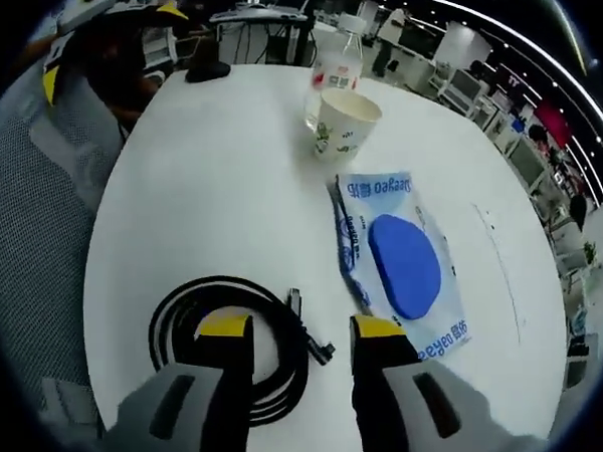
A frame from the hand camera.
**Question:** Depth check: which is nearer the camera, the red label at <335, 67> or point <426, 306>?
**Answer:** Point <426, 306>

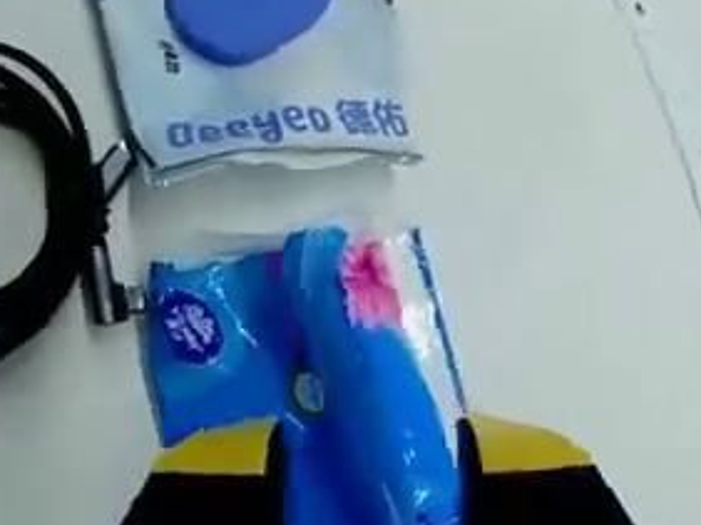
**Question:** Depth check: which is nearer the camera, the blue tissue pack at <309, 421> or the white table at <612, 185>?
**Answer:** The blue tissue pack

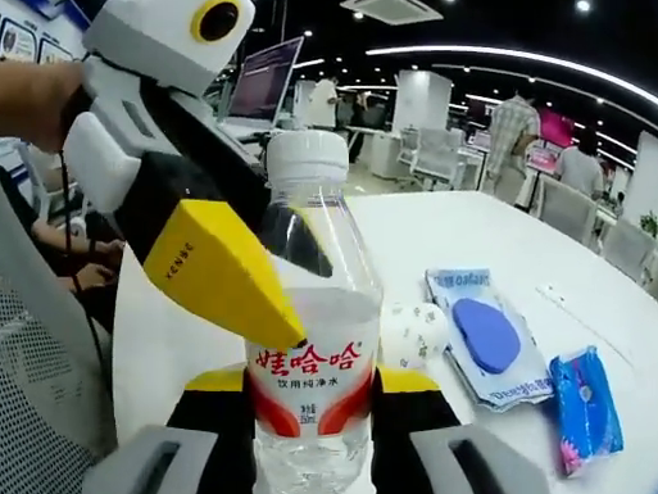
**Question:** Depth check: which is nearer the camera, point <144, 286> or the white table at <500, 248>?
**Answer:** Point <144, 286>

